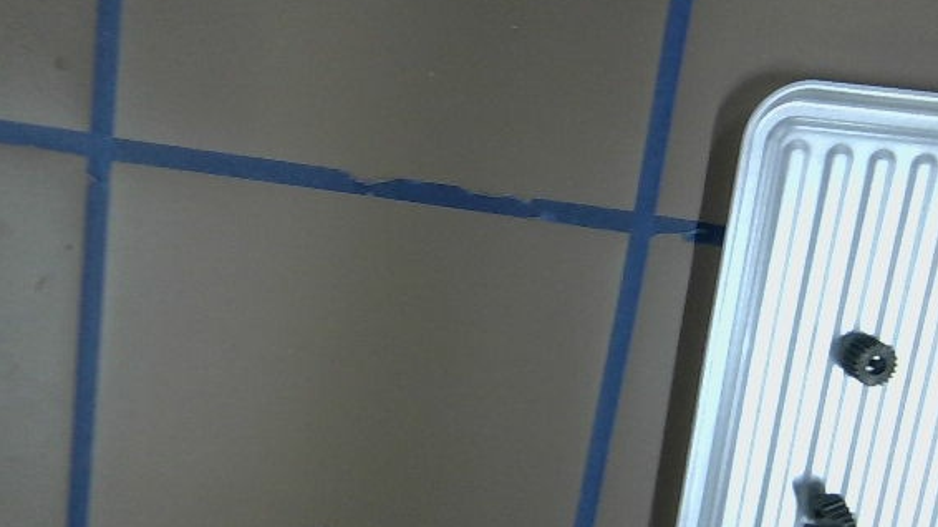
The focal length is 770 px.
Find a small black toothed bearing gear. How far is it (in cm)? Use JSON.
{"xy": [867, 358], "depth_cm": 35.4}
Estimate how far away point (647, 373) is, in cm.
36.5
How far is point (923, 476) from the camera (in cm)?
38.0
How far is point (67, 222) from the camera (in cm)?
33.9
